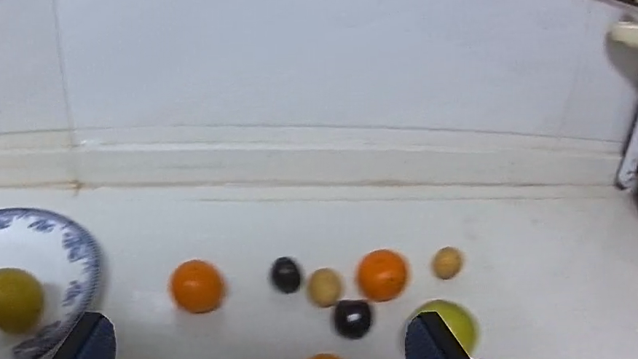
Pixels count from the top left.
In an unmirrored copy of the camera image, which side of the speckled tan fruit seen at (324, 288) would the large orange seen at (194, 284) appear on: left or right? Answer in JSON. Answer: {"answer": "left"}
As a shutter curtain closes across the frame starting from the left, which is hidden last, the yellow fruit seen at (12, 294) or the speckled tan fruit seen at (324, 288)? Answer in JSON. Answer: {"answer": "the speckled tan fruit"}
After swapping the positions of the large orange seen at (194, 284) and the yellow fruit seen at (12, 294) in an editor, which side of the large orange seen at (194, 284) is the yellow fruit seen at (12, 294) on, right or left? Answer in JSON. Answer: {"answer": "right"}
